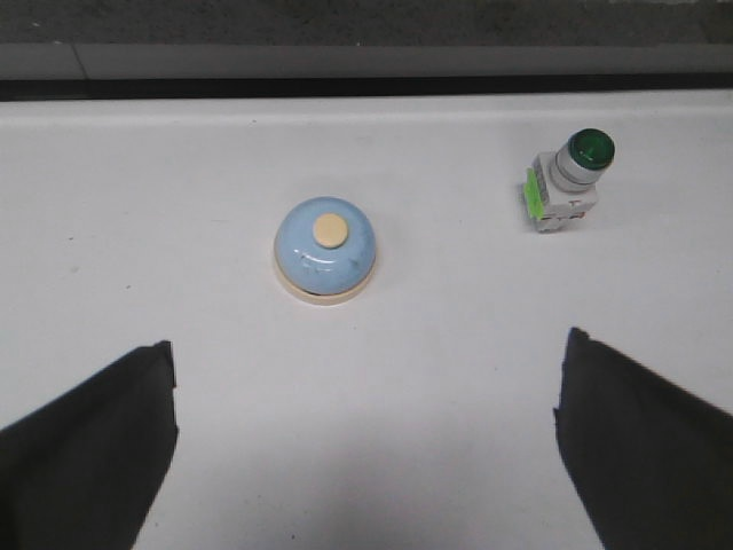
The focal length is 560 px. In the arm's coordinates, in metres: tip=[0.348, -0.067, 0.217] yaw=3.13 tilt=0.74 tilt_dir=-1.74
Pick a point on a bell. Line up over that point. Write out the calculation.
Bell: at (326, 251)
Spot straight below the gripper: (298, 449)
Error right in the image ≈ 0.006 m
Error up in the image ≈ 0.097 m
Image right, in the arm's axes = (cos(yaw), sin(yaw)) = (cos(3.13), sin(3.13)) = (-1.000, 0.012)
Image up, in the arm's axes = (-sin(yaw), cos(yaw)) = (-0.012, -1.000)
Move = error right × image right + error up × image up = 0.006 × (-1.000, 0.012) + 0.097 × (-0.012, -1.000) = (-0.007, -0.097) m
Target = tip + move = (0.348, -0.067) + (-0.007, -0.097) = (0.341, -0.164) m
Distance to move = √((-0.007)² + (-0.097)²) = 0.097 m
Lined up to begin with (within 0.02 m)? 0.097 ≥ 0.02, so no
